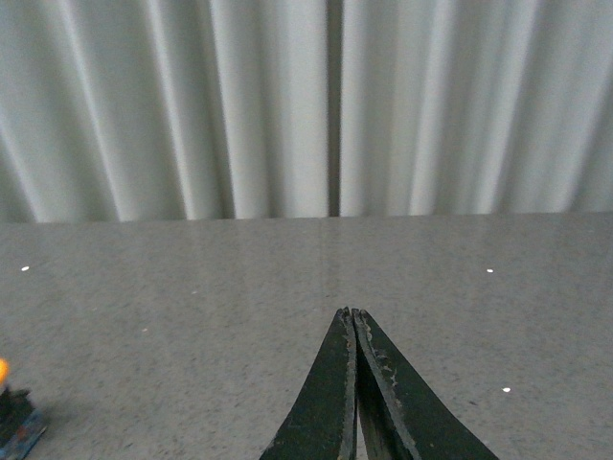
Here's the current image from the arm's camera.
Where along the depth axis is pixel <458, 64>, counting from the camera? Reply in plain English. It's roughly 0.558 meters from the lens.
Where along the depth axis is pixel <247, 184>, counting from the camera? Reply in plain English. It's roughly 0.645 meters from the lens.
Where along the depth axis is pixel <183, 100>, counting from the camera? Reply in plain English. It's roughly 0.572 meters from the lens.
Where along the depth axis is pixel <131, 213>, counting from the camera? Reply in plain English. It's roughly 0.663 meters from the lens.
